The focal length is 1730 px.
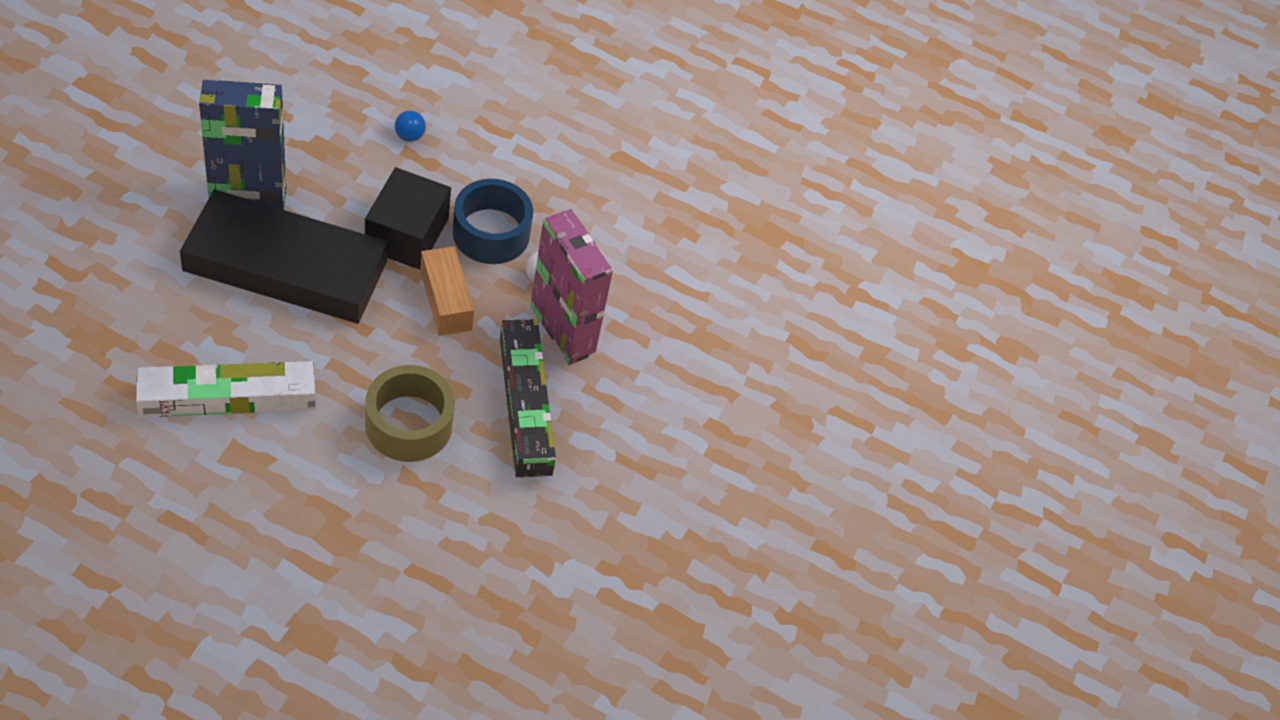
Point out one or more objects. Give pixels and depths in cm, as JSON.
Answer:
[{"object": "box", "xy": [225, 389], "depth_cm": 191.8}, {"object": "ball", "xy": [410, 126], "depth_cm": 217.2}]

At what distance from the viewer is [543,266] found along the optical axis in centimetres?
199.8

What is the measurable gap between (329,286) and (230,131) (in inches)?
8.23

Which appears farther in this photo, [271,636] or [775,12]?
[775,12]

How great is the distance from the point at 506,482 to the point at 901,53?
2.954 feet

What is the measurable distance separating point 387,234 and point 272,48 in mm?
374

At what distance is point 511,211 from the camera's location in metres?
2.150

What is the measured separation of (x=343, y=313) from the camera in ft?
6.639

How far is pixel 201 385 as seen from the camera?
6.288ft

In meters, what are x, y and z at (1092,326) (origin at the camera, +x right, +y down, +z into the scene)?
(0.571, -0.042, 2.188)

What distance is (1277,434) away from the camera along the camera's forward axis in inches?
83.94

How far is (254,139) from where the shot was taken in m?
2.001

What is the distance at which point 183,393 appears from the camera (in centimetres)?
190.8

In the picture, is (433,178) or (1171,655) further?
(433,178)

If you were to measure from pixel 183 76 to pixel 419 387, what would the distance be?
568mm

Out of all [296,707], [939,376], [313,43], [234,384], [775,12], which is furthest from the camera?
[775,12]

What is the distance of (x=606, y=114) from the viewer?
2.277 meters

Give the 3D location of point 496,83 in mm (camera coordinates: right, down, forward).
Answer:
(-189, -363, 2280)
